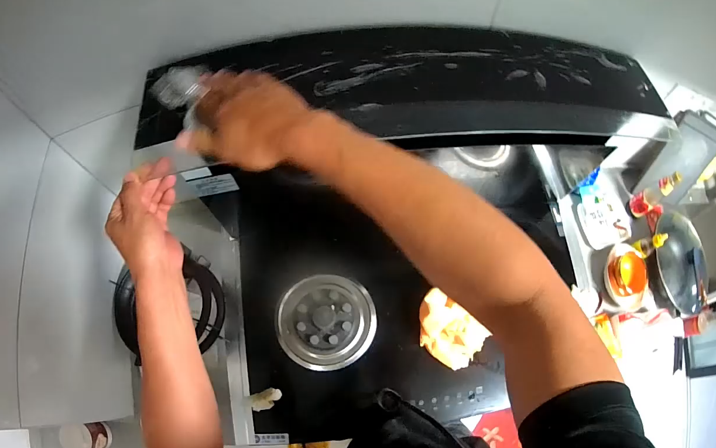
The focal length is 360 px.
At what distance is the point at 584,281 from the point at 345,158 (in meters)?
0.860

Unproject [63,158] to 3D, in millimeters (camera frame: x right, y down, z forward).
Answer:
(-556, -149, 513)

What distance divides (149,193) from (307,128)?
220 millimetres

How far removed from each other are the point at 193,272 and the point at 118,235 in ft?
1.348

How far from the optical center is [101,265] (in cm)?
62.5

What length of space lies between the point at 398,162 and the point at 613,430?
25.6 centimetres

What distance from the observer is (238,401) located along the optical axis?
27.21 inches

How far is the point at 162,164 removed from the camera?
0.378 m

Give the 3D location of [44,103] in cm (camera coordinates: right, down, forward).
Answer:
(-55.7, -25.0, 44.5)

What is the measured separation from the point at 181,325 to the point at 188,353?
3.1cm

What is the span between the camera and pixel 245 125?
0.322 meters

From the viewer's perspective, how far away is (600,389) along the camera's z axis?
0.630 feet

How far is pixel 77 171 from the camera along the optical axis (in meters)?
0.552

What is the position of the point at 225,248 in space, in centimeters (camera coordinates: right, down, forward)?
(-32.0, 5.6, 82.8)

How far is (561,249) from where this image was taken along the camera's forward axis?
0.874 m

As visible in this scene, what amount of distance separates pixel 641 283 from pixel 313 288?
0.902 metres

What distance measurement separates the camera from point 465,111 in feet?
1.358

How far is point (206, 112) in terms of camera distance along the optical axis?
0.357 meters
